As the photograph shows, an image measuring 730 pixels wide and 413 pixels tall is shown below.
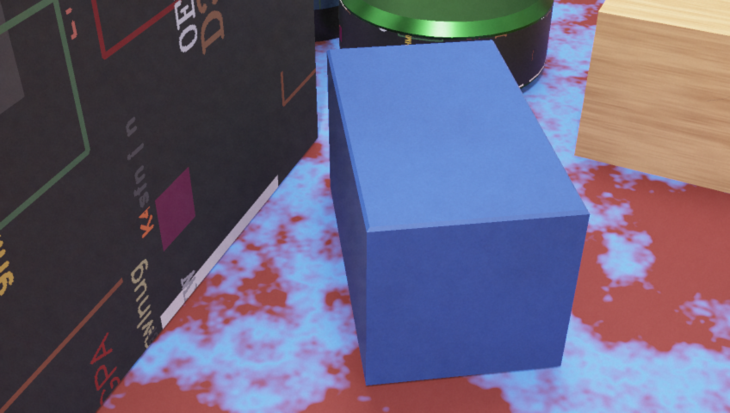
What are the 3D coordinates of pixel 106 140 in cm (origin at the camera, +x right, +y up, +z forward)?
(-5.8, 1.5, 20.0)

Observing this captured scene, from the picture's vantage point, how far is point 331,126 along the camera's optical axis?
27.2 centimetres

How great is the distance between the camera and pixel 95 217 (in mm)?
203

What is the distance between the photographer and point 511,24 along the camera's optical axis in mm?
326

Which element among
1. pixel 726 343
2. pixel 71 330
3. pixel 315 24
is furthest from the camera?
pixel 315 24

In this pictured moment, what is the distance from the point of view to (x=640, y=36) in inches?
11.09

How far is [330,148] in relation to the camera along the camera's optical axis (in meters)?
0.29

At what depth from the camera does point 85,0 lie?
0.597ft

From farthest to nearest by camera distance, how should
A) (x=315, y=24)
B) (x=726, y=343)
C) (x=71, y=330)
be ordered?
1. (x=315, y=24)
2. (x=726, y=343)
3. (x=71, y=330)

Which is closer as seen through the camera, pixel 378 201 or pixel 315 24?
pixel 378 201

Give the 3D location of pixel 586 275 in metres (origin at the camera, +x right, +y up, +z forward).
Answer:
(0.065, -0.020, 0.264)

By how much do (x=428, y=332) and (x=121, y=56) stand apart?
0.319ft

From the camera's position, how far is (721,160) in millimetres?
292

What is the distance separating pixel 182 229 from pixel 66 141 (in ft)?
0.20

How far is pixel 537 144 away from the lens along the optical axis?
0.743 ft

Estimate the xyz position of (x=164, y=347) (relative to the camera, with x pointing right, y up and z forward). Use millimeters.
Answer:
(-54, -38, 240)

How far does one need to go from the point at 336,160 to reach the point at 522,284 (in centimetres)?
7.7

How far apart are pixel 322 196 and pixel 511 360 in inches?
3.70

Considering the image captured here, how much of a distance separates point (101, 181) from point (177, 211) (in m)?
0.04

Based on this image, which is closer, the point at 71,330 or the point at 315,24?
the point at 71,330

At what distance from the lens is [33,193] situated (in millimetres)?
180

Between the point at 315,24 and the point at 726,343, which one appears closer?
the point at 726,343

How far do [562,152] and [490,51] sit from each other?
0.214ft
